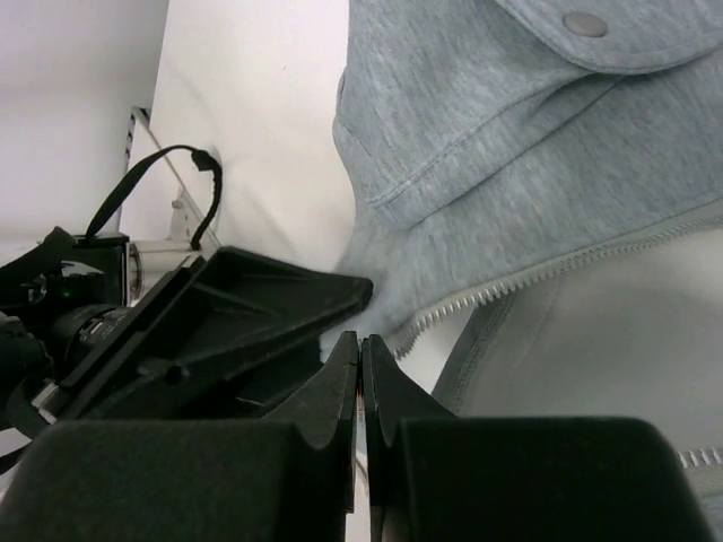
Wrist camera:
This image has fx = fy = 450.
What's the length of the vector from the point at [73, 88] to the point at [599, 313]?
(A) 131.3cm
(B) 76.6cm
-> B
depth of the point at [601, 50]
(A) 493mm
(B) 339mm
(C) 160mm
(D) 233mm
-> C
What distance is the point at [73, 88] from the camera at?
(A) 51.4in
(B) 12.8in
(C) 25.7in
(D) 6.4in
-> C
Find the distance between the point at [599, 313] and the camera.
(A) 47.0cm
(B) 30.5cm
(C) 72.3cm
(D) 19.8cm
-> D
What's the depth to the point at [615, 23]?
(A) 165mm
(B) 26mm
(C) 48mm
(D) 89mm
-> A
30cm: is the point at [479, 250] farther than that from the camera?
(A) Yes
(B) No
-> B
